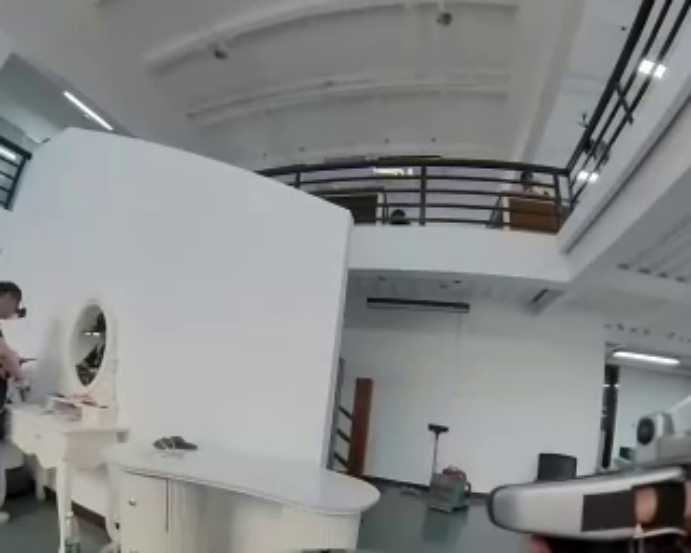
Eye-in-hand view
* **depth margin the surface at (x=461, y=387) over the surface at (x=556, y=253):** 0.89 metres.
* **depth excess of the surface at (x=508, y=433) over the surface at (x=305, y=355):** 2.00 metres.
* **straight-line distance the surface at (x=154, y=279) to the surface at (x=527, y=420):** 4.27 metres.
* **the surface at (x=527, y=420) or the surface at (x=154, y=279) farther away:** The surface at (x=527, y=420).
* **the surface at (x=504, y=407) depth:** 3.68 metres.
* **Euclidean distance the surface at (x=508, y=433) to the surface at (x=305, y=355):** 3.37 metres.
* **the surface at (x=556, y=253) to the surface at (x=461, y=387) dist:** 1.95 metres.
